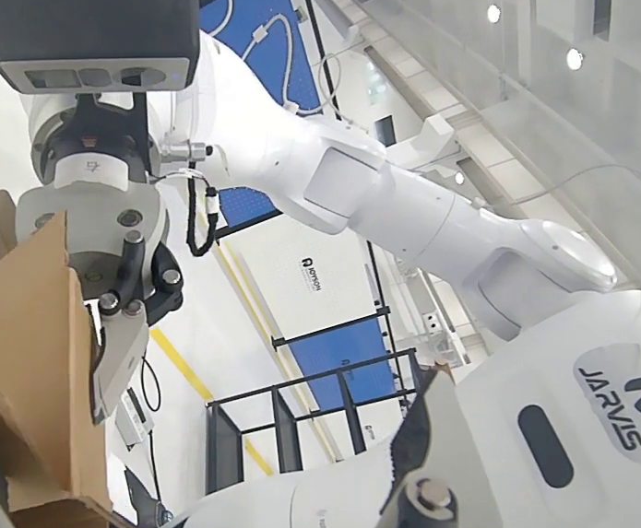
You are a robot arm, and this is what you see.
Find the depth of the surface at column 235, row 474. 212.1 cm or so.
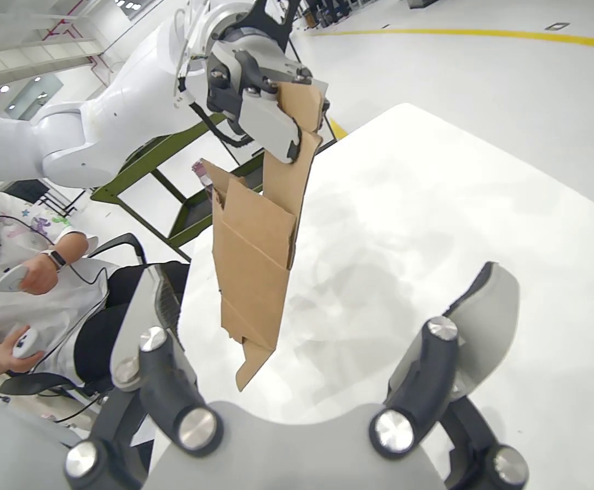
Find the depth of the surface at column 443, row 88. 149.3 cm or so.
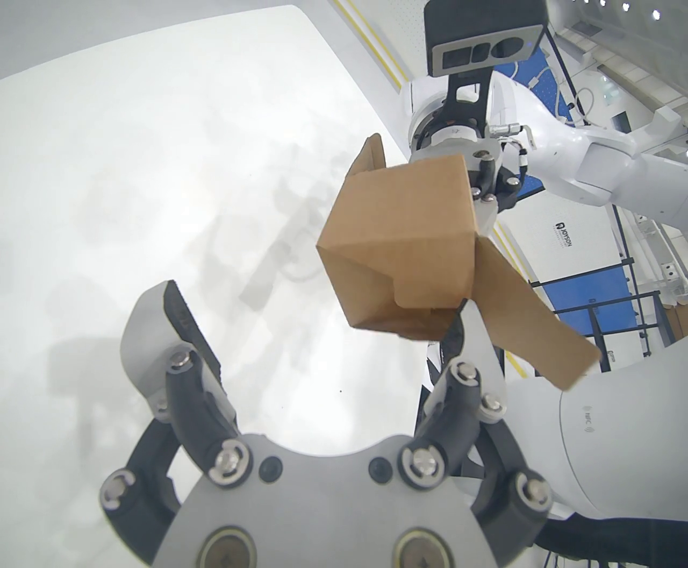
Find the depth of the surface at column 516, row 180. 17.7 cm or so.
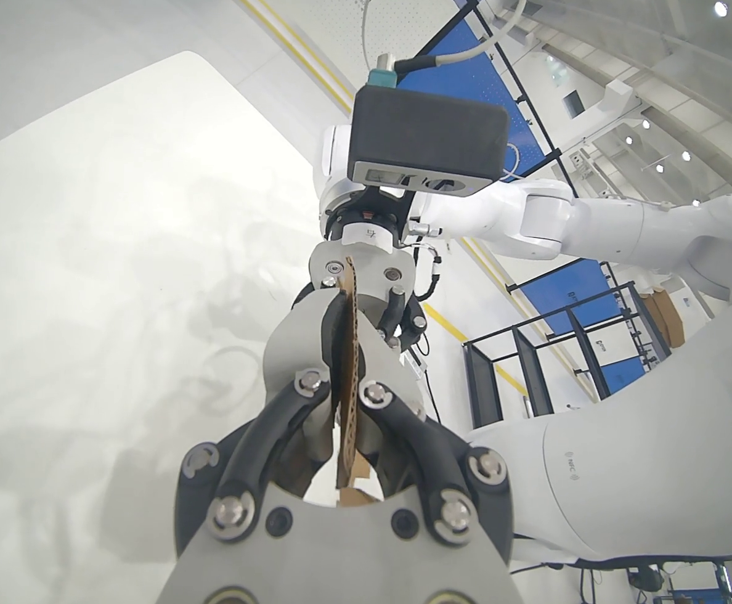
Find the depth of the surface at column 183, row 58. 43.5 cm or so.
